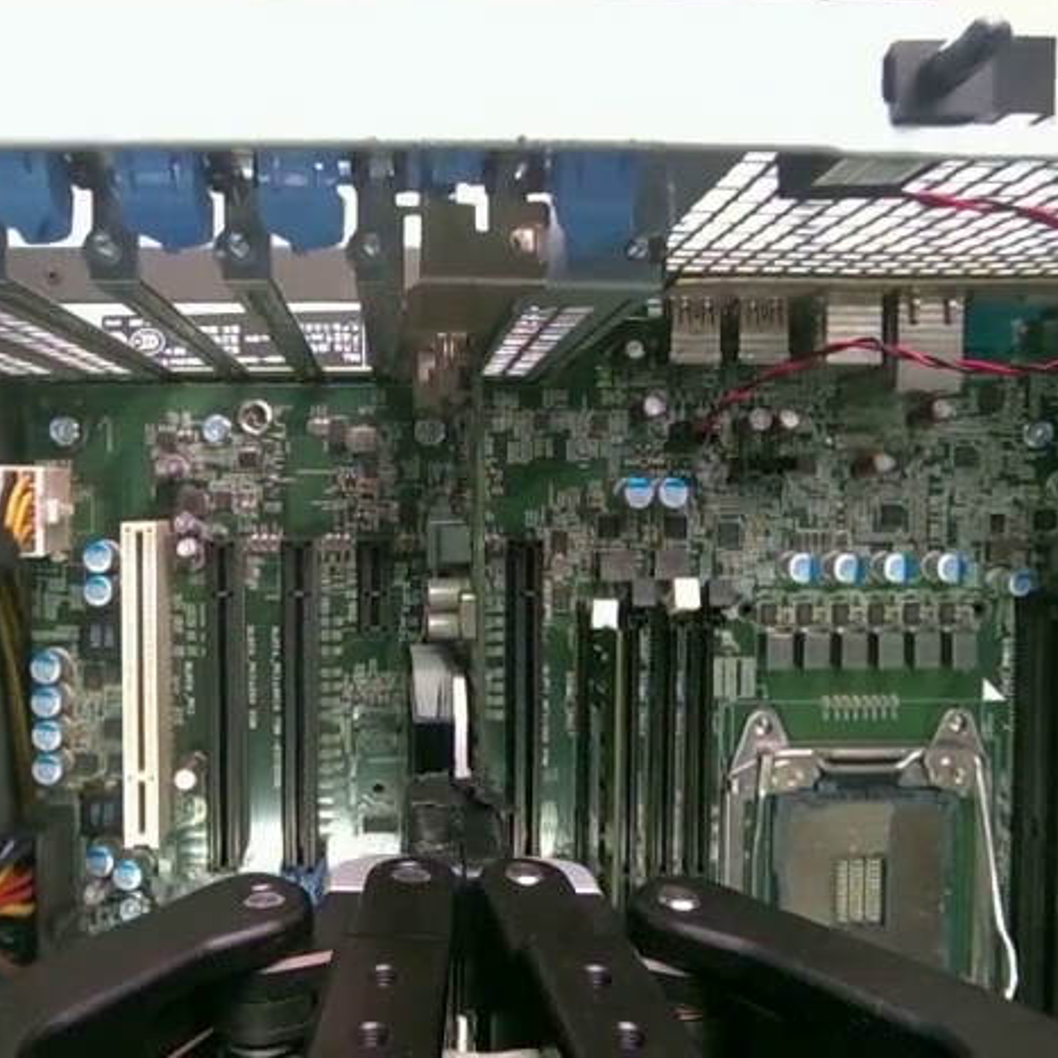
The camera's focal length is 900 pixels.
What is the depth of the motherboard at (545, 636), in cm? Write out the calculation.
Real size ≈ 27.4 cm
Edge pixels: (35, 606), (1012, 665)
Apparent size = √((1012 - 35)² + (665 - 606)²) = 979 px
Depth = focal length × real size / apparent size = 900 × 27.4 / 979 = 25.2 cm
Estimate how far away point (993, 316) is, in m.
0.238
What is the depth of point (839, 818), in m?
0.248
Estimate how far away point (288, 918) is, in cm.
9.7
